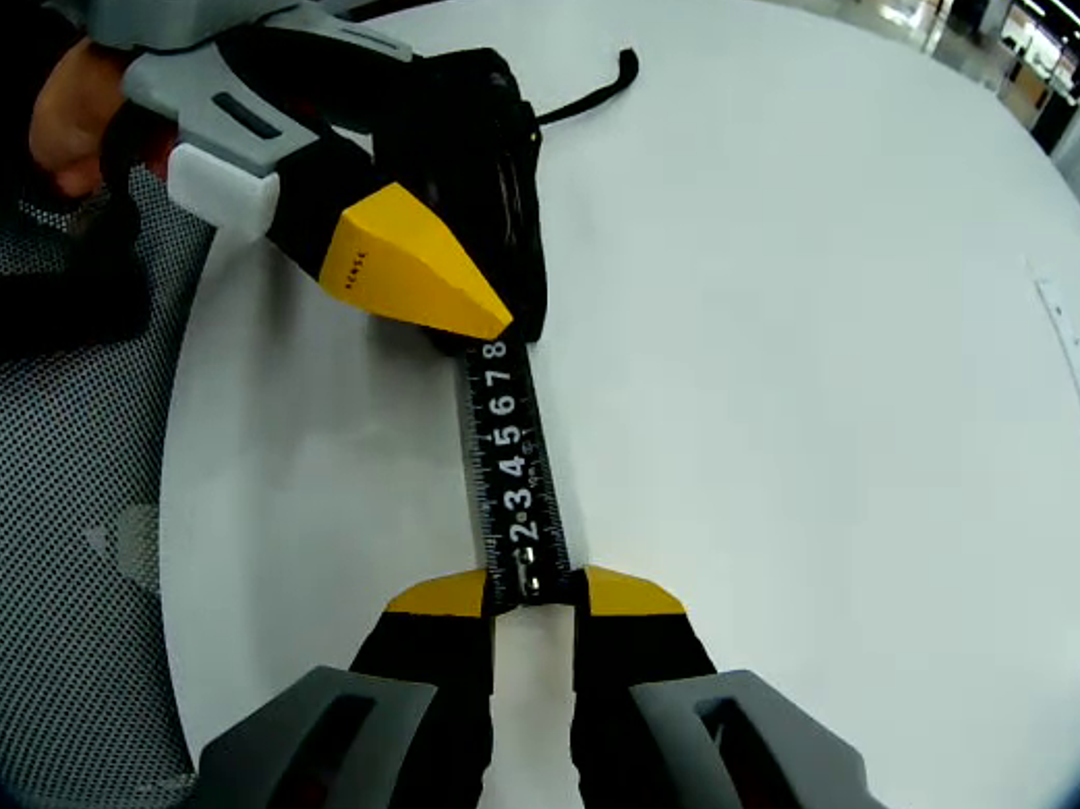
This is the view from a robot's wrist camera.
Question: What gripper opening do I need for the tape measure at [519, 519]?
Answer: ~2.2 centimeters

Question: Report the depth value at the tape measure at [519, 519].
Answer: ~11.0 centimeters

